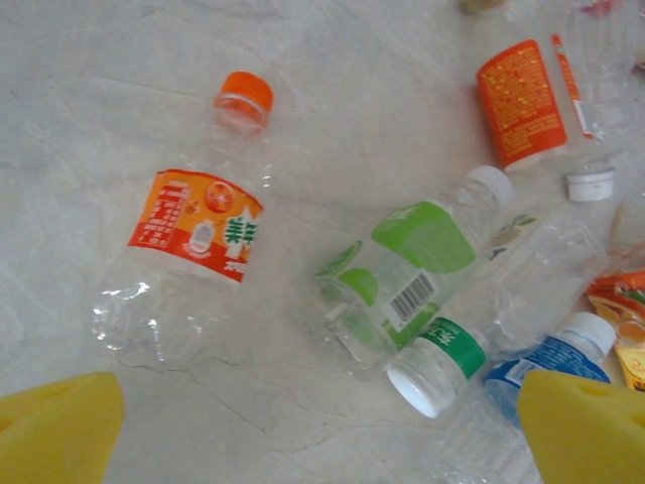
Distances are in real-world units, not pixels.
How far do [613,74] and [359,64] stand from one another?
181 millimetres

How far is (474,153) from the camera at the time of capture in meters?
0.305

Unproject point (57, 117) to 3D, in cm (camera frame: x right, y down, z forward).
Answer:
(-14.1, -6.9, 21.4)

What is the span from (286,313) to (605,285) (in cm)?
24.0

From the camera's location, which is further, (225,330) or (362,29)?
(362,29)

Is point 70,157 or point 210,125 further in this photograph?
point 210,125

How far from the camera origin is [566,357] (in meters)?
0.246

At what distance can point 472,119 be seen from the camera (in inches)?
12.12

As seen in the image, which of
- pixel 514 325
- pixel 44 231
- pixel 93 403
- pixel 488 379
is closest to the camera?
pixel 93 403

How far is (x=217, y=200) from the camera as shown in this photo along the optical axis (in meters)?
0.183

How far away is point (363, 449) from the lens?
25.3cm

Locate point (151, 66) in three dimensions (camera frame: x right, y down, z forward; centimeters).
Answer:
(-9.8, -10.5, 23.2)

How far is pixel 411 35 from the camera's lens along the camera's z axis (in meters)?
0.296

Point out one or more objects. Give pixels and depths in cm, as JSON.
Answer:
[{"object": "table", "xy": [121, 101], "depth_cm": 22.5}, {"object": "bottles", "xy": [423, 242], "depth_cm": 21.6}]

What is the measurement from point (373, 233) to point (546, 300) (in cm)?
11.8

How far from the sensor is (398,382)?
0.790 feet

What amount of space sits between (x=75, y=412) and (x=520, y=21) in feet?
1.140

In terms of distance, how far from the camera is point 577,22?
28.4cm
